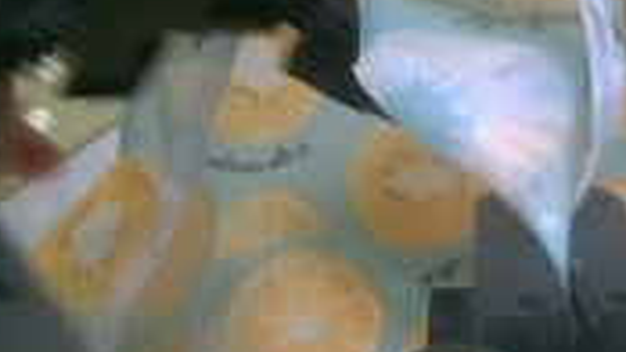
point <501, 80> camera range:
5.0 in
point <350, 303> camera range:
8.7 in
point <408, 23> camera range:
5.9 in
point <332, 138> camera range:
9.2 in
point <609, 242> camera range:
3.5 in
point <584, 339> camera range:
3.0 in
